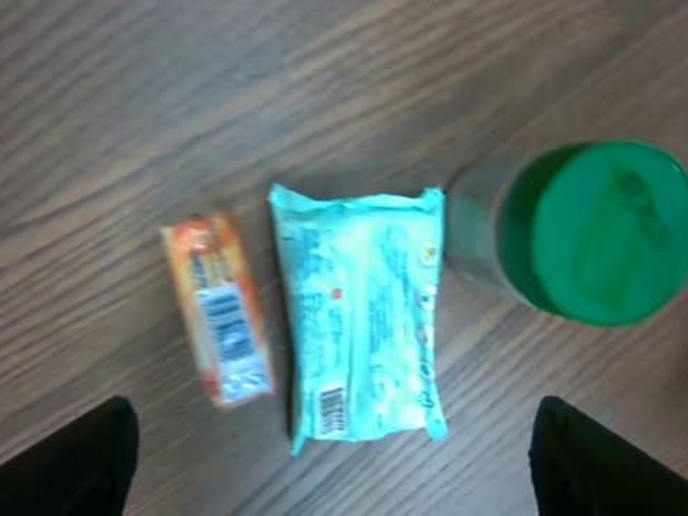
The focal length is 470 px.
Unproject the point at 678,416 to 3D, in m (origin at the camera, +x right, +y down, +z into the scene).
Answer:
(0.202, 0.096, 0.284)

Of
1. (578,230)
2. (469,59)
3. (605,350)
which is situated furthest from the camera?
(605,350)

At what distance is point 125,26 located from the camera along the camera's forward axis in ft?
0.65

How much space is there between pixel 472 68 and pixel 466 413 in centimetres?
18.1

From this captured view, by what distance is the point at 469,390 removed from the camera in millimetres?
256

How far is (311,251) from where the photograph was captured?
20.4 centimetres

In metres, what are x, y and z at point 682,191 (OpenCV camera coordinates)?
(0.117, -0.023, 0.164)

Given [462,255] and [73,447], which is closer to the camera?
[73,447]

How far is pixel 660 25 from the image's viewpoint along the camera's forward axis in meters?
0.25

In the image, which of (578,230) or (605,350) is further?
(605,350)

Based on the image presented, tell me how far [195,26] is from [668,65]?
0.24 meters

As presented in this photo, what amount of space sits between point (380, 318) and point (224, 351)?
7.6 cm

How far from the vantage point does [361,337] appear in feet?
0.71

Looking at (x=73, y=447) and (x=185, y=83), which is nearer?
(x=73, y=447)

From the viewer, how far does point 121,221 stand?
209mm

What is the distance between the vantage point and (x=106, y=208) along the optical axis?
0.21m

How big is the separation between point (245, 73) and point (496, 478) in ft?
0.83

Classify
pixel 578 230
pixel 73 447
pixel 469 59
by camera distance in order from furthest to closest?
1. pixel 469 59
2. pixel 578 230
3. pixel 73 447

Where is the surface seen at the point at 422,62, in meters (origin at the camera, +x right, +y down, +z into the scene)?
(0.038, -0.095, 0.226)

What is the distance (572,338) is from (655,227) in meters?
0.12

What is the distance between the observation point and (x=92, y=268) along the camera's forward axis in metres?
0.21

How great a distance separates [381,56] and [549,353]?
18.2cm

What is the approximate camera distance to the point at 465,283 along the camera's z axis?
9.73 inches
